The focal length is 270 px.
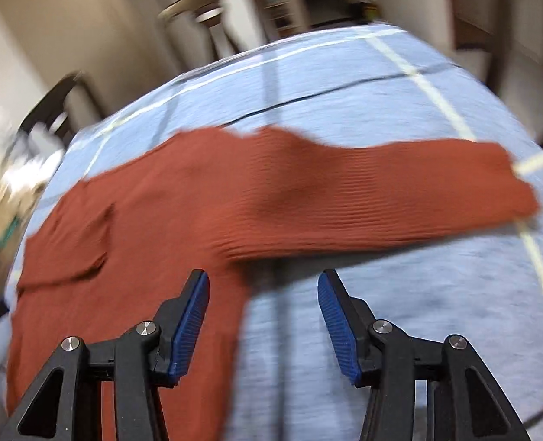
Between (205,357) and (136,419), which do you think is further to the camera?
(205,357)

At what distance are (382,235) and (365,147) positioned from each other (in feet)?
0.267

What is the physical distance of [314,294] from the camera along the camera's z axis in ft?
0.465

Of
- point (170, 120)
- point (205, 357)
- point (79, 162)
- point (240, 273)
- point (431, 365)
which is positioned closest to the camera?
point (431, 365)

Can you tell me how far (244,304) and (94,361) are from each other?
0.322 feet

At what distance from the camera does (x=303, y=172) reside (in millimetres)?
166

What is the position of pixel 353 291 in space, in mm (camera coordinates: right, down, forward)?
(44, 38, 135)

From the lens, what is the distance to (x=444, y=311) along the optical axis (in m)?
0.109

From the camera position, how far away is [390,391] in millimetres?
53

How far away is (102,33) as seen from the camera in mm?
706

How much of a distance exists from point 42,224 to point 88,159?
0.495 feet

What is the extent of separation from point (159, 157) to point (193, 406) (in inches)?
10.12

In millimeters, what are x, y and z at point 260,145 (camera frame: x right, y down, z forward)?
(-7, -49, 170)

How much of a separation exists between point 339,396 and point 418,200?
117 mm

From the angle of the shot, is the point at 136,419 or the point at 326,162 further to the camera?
the point at 326,162

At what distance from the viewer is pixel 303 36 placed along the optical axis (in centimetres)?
37.0

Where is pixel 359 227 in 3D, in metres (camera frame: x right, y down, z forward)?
(0.050, 0.004, 0.146)

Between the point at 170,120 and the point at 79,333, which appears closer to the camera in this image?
the point at 79,333

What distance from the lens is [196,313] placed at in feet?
0.318

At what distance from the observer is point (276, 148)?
165 millimetres

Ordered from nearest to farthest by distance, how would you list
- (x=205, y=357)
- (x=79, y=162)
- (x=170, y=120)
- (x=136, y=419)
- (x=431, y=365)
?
(x=136, y=419) → (x=431, y=365) → (x=205, y=357) → (x=170, y=120) → (x=79, y=162)

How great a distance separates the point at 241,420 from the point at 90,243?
0.767 feet

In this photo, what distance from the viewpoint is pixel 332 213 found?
155 millimetres
